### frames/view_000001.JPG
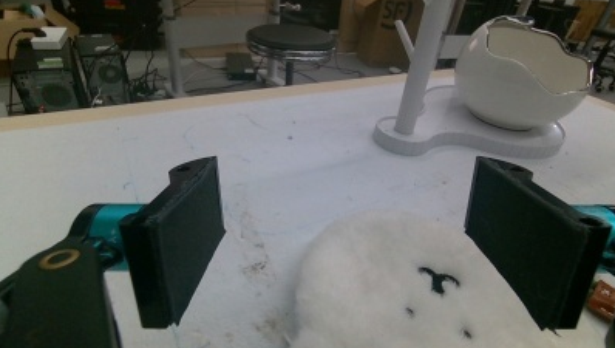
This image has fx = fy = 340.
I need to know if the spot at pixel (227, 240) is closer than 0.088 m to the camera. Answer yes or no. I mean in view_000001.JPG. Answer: No
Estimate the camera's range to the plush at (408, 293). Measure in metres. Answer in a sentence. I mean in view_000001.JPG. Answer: The plush at (408, 293) is at a depth of 0.193 m.
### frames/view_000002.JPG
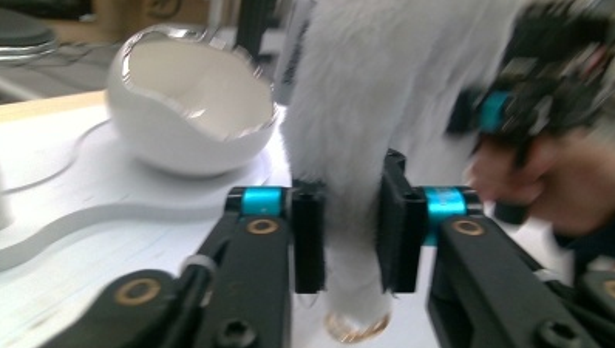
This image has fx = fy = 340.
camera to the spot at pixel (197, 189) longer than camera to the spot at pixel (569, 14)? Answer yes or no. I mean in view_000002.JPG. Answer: Yes
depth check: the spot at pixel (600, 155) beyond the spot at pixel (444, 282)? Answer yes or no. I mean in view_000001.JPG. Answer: Yes
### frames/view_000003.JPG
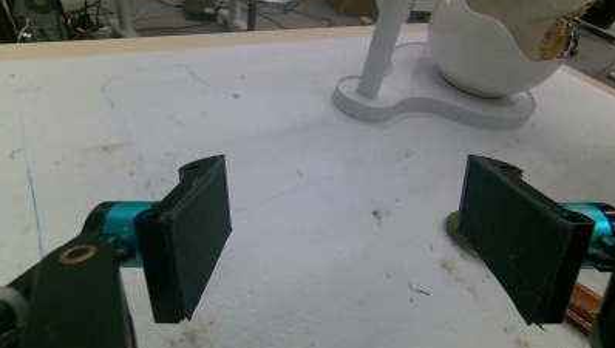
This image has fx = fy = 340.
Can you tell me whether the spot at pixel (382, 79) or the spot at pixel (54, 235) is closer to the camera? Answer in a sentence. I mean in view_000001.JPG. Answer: Looking at the spot at pixel (382, 79) and the spot at pixel (54, 235), what sits nearer the lens is the spot at pixel (54, 235).
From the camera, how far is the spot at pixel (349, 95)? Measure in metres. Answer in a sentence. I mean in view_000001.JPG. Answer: The photo places the spot at pixel (349, 95) at a depth of 0.450 m.
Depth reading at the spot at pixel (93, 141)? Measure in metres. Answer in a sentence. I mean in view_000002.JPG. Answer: The z-distance from the camera to the spot at pixel (93, 141) is 0.299 m.
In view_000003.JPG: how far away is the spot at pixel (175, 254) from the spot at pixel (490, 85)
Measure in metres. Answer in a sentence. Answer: The straight-line distance between the spot at pixel (490, 85) and the spot at pixel (175, 254) is 0.340 m.
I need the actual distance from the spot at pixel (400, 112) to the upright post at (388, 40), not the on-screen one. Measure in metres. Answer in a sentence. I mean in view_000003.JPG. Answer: The distance of the spot at pixel (400, 112) from the upright post at (388, 40) is about 0.071 m.
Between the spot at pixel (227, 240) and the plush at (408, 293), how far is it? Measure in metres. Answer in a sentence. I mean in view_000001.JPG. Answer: The spot at pixel (227, 240) lies at a distance from the plush at (408, 293) of about 0.114 m.
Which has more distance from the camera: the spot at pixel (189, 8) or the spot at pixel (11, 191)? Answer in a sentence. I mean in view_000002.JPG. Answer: Seen from the camera, of the spot at pixel (11, 191) and the spot at pixel (189, 8) the further one is the spot at pixel (189, 8).
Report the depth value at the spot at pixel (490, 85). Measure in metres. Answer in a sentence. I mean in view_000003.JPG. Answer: As far as I can tell, the spot at pixel (490, 85) is 0.320 m from the camera.
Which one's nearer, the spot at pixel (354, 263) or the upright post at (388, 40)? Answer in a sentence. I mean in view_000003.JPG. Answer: Between the spot at pixel (354, 263) and the upright post at (388, 40), the one closer to the camera is the spot at pixel (354, 263).
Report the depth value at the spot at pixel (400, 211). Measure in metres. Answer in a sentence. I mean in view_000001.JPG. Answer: The camera's distance to the spot at pixel (400, 211) comes out to 0.251 m.
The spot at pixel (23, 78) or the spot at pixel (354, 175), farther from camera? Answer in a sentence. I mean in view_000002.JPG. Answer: Between the spot at pixel (23, 78) and the spot at pixel (354, 175), the more distant from the lens is the spot at pixel (23, 78).
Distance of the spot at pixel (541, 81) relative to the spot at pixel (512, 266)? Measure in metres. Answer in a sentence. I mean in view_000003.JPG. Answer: Going straight from the spot at pixel (512, 266) to the spot at pixel (541, 81) covers 0.312 m.
